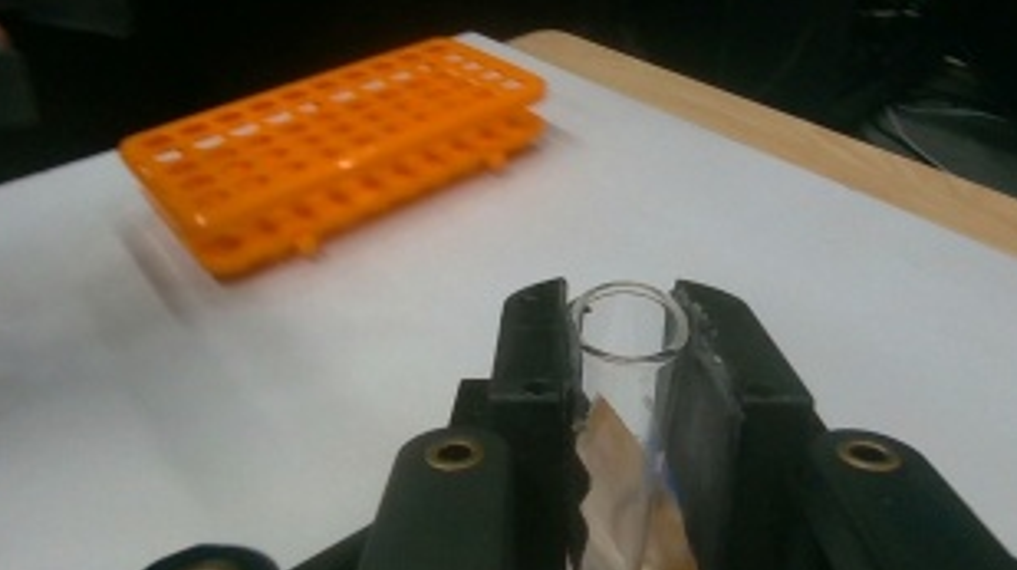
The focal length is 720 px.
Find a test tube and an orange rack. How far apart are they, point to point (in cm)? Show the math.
Test tube: pixel (630, 317), depth ≈ 10.1 cm
Orange rack: pixel (264, 172), depth ≈ 39.0 cm
Gap across the image ≈ 18.2 cm
Depth gap = 39.0 - 10.1 = 28.9 cm
Total distance = √(gap across the image² + depth gap²) = √(18.2² + 28.9²) = 34.2 cm
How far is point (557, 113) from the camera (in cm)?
53.8
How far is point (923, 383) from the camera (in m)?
0.317
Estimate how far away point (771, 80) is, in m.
1.601
